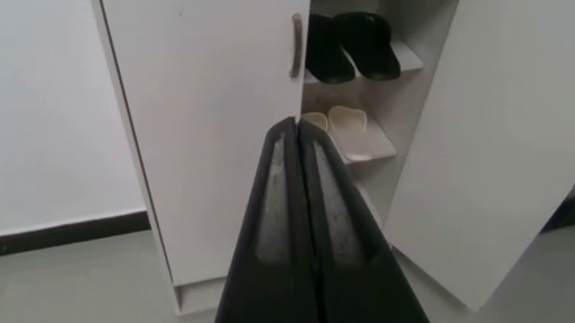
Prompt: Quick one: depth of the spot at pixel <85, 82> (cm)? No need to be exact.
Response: 79 cm

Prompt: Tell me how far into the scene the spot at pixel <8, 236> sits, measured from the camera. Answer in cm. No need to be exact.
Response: 99 cm

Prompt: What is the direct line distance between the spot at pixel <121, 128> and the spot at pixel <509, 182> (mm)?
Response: 731 mm

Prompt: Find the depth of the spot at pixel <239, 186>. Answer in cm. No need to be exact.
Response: 70 cm

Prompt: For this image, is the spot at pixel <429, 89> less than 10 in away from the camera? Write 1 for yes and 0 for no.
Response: 0

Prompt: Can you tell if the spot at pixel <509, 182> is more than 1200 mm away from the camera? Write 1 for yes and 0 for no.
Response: 0

